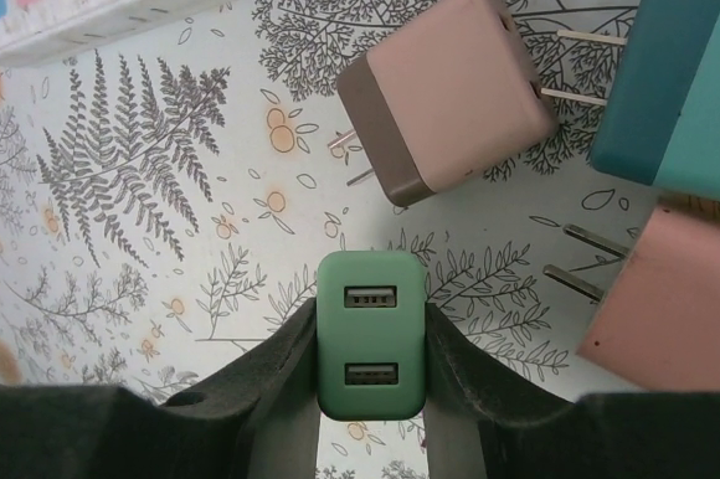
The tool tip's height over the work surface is 2 cm.
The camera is 14 cm above the work surface.
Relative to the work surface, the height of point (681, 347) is 3 cm.
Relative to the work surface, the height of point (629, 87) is 3 cm.
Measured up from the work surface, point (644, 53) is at 3 cm.
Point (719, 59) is 3 cm above the work surface.
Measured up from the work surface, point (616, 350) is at 3 cm.
